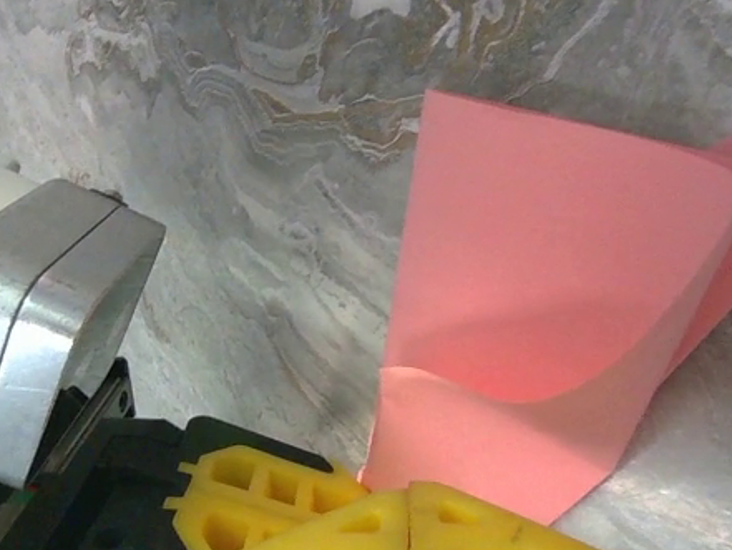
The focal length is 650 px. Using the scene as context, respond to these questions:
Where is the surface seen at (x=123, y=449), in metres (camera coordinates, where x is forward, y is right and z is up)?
(0.152, -0.056, -0.040)

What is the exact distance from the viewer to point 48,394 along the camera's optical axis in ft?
0.36

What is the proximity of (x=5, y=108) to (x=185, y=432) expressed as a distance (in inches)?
13.27

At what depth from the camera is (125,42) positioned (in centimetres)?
27.3

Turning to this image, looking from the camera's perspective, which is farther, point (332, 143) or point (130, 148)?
point (130, 148)

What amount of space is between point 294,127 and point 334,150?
0.02 m

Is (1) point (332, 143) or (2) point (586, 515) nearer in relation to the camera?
(2) point (586, 515)

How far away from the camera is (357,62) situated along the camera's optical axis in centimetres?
16.8

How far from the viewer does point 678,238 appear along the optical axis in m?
0.11

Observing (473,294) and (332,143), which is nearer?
(473,294)

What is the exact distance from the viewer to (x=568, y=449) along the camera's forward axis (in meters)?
0.13

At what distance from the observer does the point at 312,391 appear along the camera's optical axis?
0.19 m

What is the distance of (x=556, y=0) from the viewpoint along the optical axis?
0.12 m

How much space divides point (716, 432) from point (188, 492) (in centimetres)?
10.9

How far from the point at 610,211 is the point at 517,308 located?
0.03 m

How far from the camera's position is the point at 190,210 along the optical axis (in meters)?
0.24

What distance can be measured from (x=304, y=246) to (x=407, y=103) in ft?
0.18

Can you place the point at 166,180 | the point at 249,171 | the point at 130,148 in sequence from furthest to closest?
1. the point at 130,148
2. the point at 166,180
3. the point at 249,171

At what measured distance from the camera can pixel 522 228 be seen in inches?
5.06

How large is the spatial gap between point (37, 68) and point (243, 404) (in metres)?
0.25

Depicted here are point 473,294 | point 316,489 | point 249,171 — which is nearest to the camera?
point 473,294

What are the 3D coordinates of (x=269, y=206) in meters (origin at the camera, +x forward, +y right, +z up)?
(0.202, -0.029, 0.021)

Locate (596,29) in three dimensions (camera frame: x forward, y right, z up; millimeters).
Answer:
(118, 43, 46)
